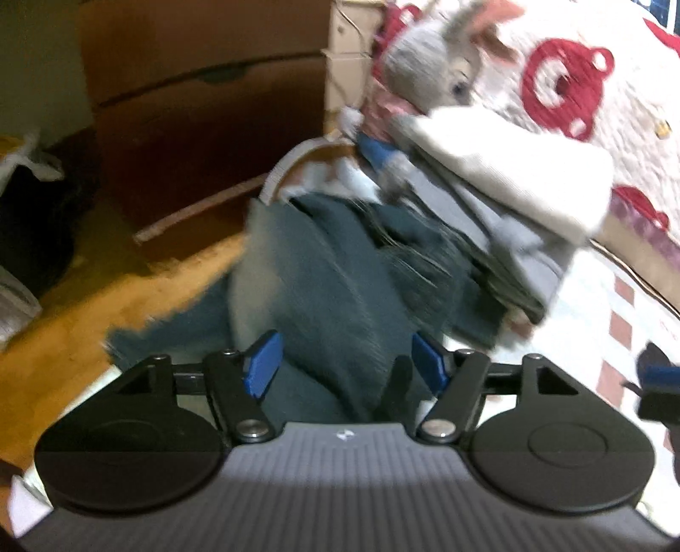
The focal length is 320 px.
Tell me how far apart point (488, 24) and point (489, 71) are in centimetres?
11.4

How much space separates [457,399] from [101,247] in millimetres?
705

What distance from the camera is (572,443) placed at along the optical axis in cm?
4.7

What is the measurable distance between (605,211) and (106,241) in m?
0.864

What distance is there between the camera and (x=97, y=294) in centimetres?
44.6

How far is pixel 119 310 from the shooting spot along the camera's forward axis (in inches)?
16.95

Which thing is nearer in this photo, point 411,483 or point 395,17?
point 411,483

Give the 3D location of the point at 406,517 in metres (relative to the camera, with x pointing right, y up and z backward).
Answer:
(0.010, -0.039, -0.039)

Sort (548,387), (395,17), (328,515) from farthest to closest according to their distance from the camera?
(395,17) > (548,387) > (328,515)

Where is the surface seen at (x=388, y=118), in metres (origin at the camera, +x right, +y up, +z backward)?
(0.091, 0.312, -0.592)

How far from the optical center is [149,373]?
83 millimetres

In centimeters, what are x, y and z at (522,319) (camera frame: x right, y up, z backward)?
(27.4, -7.3, -43.0)

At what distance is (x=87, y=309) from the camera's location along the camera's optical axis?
0.420 m

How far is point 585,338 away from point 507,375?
1.614 feet

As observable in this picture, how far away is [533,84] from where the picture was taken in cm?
45.1

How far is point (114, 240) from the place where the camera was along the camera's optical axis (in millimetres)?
541

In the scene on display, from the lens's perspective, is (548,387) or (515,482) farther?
(548,387)

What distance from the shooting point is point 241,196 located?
51.8cm

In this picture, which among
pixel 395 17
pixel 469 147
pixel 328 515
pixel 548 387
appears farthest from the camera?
pixel 395 17

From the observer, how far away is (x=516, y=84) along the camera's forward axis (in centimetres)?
46.0

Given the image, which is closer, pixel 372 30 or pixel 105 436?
pixel 105 436

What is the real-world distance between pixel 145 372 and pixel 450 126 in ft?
1.581

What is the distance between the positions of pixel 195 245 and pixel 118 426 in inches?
20.11
